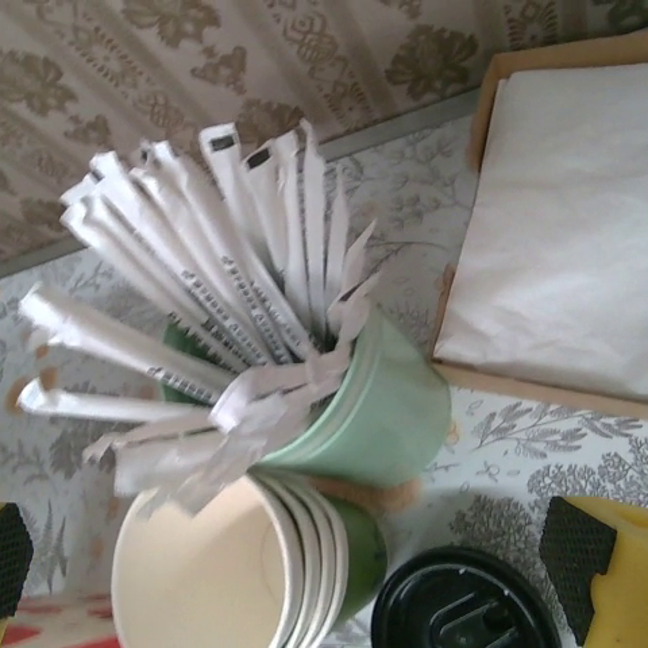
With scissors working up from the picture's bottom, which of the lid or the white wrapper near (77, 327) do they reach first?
the lid
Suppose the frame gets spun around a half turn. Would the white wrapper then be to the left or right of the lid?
right
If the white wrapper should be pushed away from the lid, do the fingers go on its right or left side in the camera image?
right
